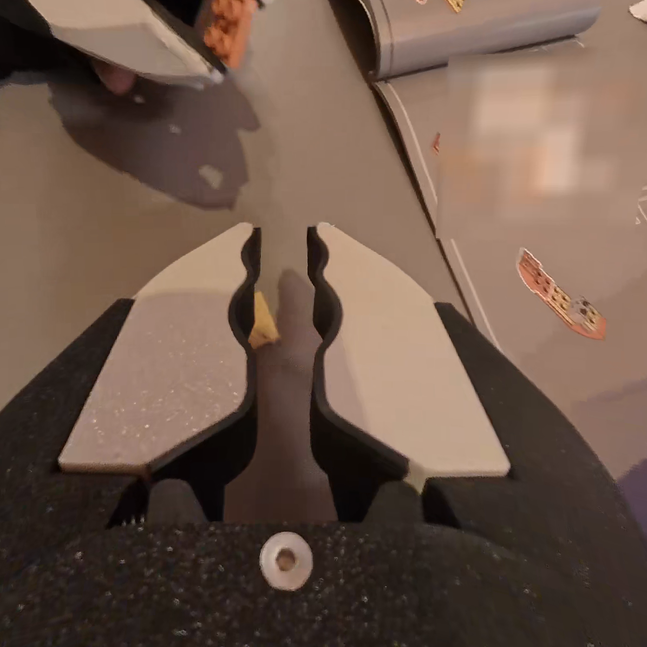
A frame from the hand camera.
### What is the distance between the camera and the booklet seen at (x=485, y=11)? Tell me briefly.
The range from the camera to the booklet seen at (x=485, y=11) is 21.6 centimetres.

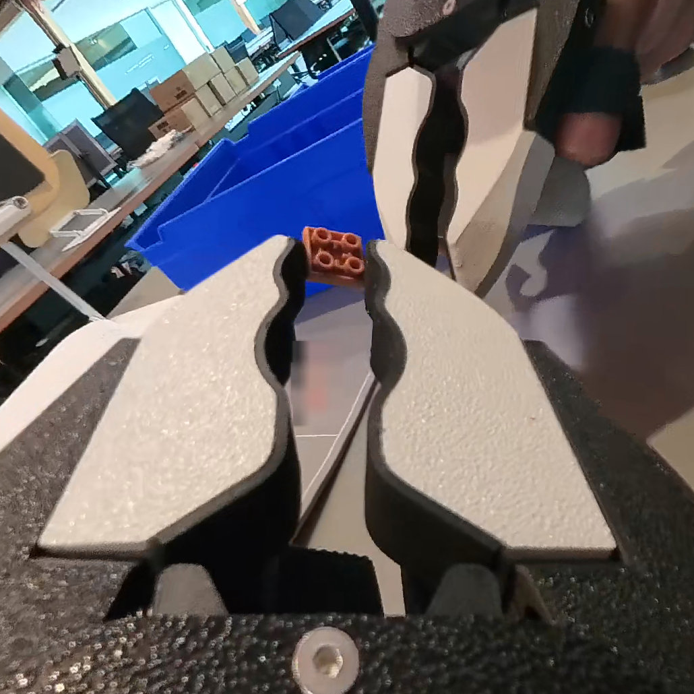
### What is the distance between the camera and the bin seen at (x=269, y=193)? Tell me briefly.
The range from the camera to the bin seen at (x=269, y=193) is 34.8 centimetres.

